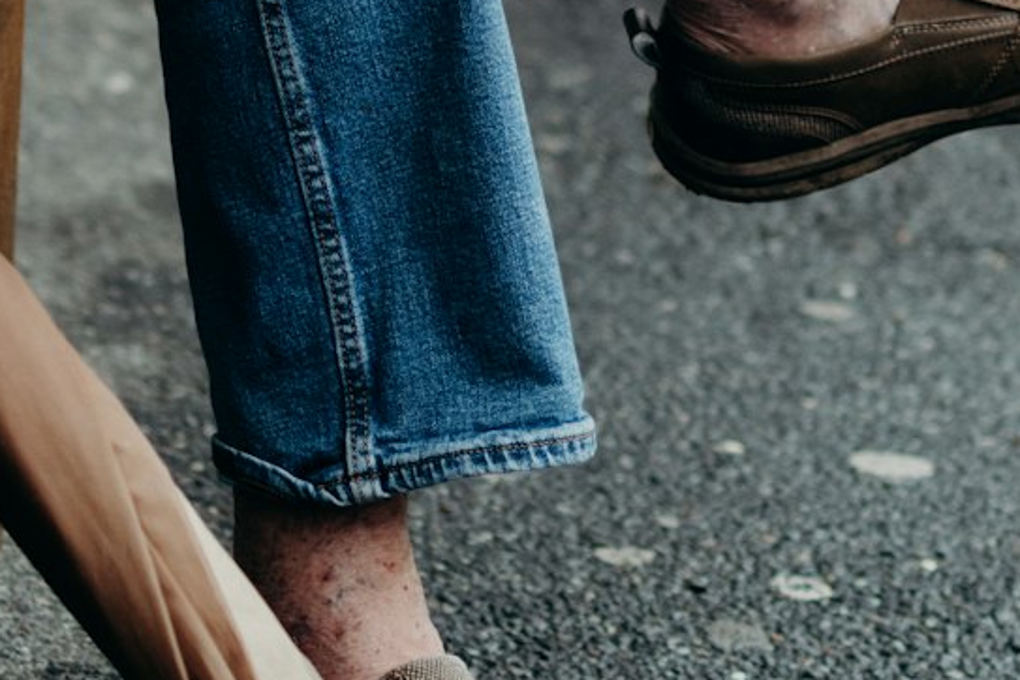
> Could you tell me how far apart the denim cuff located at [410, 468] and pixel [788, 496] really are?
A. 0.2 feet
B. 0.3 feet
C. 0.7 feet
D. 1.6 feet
D. 1.6 feet
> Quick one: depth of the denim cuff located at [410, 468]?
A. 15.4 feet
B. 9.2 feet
B. 9.2 feet
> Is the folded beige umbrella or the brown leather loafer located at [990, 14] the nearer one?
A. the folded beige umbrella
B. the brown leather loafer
A. the folded beige umbrella
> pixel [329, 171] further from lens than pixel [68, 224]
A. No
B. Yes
A. No
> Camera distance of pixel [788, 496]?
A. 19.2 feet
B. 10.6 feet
B. 10.6 feet
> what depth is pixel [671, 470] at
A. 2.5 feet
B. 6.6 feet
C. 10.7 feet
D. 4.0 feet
C. 10.7 feet
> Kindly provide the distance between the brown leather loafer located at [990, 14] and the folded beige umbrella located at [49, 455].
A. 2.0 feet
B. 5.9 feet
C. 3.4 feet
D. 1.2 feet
A. 2.0 feet
